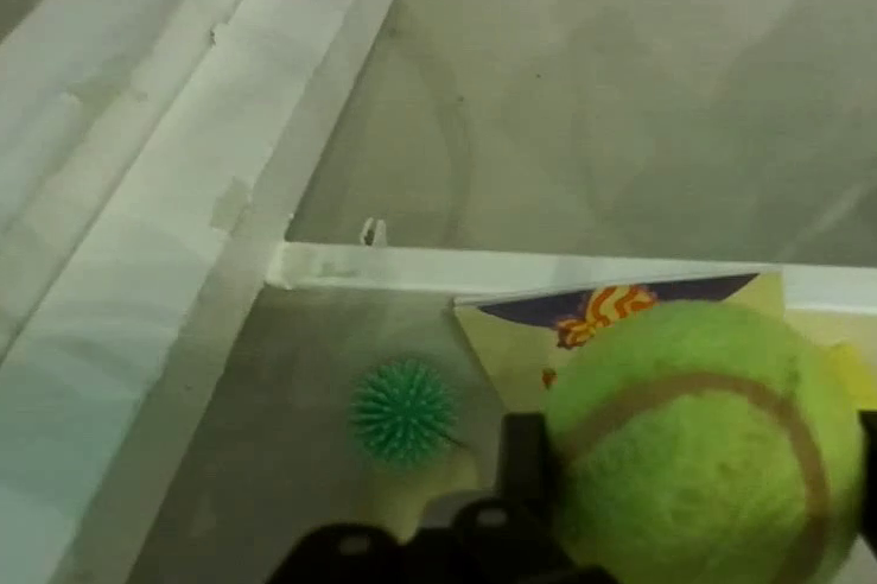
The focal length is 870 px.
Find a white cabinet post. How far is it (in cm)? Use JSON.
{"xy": [171, 255], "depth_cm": 25.7}
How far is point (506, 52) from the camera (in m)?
0.524
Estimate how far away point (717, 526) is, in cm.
14.3
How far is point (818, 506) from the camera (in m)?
0.146
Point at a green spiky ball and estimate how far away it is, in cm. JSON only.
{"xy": [405, 411], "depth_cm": 30.1}
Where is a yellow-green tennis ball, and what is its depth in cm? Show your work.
Location: (705, 468)
Edge pixels: (562, 468), (864, 452)
Size in pixels = √((864 - 562)² + (468 - 452)²) = 302 px
Real size ≈ 5.3 cm
Depth = focal length · real size / size in pixels = 870 · 5.3 / 302 = 15.3 cm
